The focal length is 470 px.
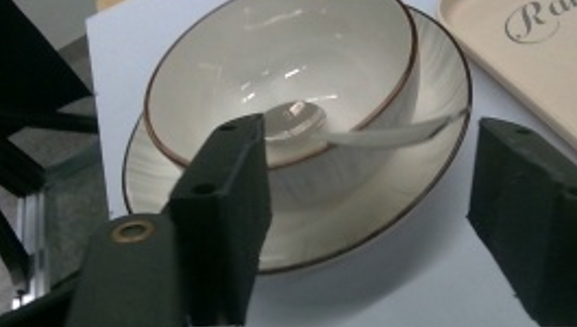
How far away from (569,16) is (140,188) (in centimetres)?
25.1

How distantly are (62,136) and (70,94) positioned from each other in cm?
21.5

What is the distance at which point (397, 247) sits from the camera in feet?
0.68

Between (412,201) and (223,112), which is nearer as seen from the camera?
(412,201)

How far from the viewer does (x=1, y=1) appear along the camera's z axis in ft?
3.93

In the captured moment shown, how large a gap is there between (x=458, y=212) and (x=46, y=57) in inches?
53.09

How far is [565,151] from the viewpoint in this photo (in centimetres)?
20.3

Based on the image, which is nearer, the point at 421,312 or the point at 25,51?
the point at 421,312

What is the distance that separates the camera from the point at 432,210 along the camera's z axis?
0.693 ft

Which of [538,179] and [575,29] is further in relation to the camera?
[575,29]

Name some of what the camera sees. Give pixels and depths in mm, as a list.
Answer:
- white spoon (388,134): 172 mm
- matching plate (355,210): 193 mm
- white bowl (279,46): 236 mm

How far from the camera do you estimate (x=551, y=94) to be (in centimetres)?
22.4

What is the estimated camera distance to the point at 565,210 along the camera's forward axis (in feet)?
0.24

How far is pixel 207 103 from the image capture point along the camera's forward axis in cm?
22.7

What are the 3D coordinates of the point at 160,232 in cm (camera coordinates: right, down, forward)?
(-2.0, 1.1, 7.8)

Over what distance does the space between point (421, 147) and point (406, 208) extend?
0.04 m

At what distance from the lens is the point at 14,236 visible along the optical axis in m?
1.25

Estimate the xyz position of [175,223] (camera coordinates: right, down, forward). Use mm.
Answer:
(-19, 10, 82)
